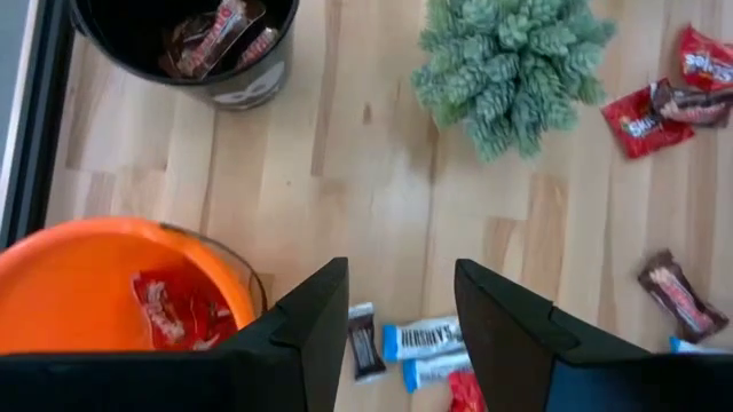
> hmm, the red sweet at x=464, y=377... left of my hand or right?
right
> The gripper should point straight at the red wrapper at x=647, y=132. How far must it move in each in-plane direction in centimeters?
right: 27.6, up: 0.1
> From the tips of the fingers, how far is it to the brown-wrapped candy at x=701, y=319 in centimeters? Number only.
41.5
